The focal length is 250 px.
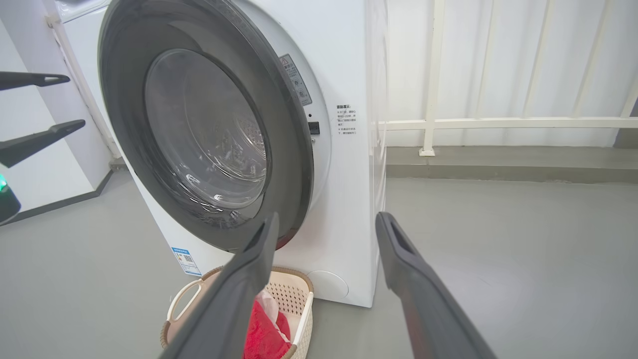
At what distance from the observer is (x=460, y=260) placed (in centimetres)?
69.7

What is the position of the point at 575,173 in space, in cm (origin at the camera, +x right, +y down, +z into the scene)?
(108.3, -1.7, 97.4)

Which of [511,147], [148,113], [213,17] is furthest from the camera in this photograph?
[511,147]

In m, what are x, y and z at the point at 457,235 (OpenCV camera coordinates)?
(0.461, 0.187, 0.793)

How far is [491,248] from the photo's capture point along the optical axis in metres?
0.72

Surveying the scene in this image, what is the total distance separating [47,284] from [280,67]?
45.28 inches

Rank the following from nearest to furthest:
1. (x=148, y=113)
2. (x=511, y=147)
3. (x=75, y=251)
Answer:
(x=148, y=113), (x=75, y=251), (x=511, y=147)

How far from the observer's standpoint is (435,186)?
3.543 feet

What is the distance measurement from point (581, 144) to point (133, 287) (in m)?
1.94

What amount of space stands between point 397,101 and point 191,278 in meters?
1.14

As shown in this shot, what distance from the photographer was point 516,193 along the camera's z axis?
0.95 metres

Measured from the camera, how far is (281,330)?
0.53 m

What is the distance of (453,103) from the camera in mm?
1149

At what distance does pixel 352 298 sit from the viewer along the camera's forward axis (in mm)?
565

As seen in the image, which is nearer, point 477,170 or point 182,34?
point 182,34

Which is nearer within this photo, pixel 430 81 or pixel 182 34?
pixel 182 34

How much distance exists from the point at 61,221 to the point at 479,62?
2.18 metres

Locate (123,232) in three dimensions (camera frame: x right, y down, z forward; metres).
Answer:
(-0.838, 0.237, 1.043)

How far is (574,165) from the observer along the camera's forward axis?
0.97m

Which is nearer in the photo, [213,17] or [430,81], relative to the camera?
[213,17]

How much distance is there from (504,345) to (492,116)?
3.287 feet

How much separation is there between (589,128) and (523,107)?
13.60 inches

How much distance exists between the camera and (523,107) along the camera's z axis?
105.3 centimetres
